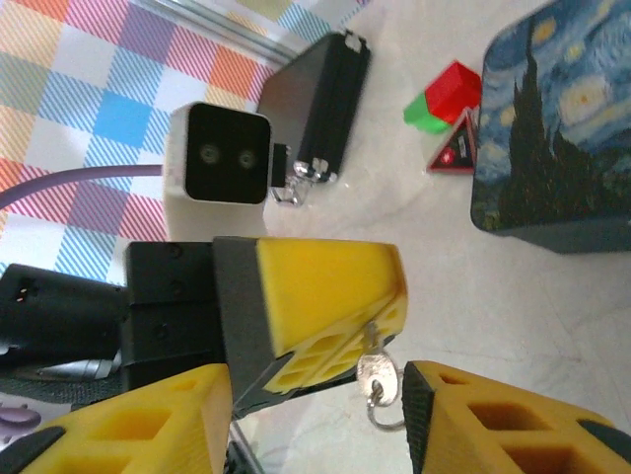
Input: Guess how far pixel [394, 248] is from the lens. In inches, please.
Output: About 4.3 inches.
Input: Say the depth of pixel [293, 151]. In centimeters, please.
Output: About 53.4 centimeters.
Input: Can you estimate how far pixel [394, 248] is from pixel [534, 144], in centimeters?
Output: About 14.0 centimeters.
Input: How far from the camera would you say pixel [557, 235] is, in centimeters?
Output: About 20.1 centimeters.
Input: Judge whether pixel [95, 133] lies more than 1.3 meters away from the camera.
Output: No.
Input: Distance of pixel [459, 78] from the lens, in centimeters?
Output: About 32.8 centimeters.
